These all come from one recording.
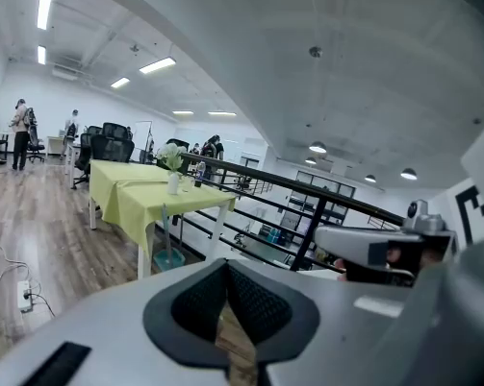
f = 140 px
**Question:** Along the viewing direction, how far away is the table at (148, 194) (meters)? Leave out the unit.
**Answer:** 0.65

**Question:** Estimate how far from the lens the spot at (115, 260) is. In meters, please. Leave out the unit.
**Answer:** 0.91

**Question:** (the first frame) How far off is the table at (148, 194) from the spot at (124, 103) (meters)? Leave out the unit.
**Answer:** 6.23

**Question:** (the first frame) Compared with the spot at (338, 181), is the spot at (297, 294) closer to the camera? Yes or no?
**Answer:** yes

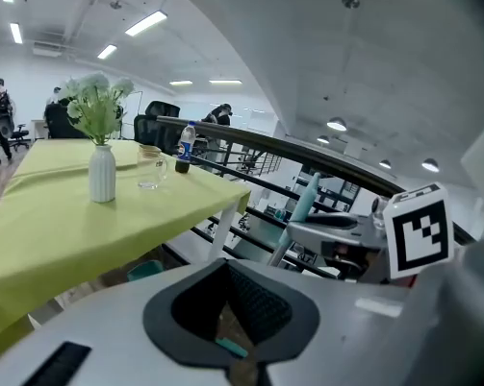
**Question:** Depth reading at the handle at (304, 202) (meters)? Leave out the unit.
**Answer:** 0.20

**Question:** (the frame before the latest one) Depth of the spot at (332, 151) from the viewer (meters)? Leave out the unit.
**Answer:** 5.93

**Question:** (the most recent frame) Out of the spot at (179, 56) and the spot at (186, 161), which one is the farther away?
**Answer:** spot at (179, 56)

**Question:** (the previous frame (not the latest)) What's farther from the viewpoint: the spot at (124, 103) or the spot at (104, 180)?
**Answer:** spot at (124, 103)

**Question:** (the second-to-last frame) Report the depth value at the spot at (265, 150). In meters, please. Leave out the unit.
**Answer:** 5.67

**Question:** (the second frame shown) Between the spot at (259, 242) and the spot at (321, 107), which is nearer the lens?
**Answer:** spot at (259, 242)

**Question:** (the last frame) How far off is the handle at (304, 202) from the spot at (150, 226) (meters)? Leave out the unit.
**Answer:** 0.27

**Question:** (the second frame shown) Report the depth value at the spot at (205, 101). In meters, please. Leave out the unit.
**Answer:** 5.06

